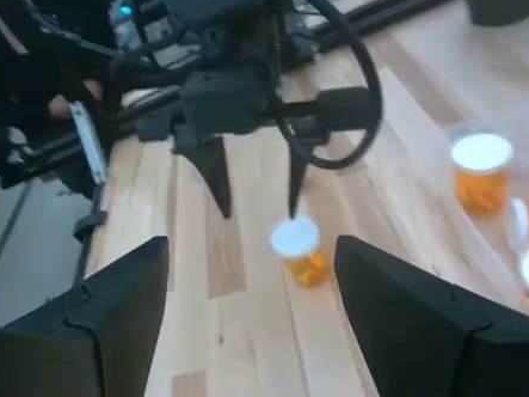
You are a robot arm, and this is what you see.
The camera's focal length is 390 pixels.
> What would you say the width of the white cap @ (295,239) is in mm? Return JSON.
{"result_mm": 45}
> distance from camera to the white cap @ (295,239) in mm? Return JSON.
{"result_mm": 357}
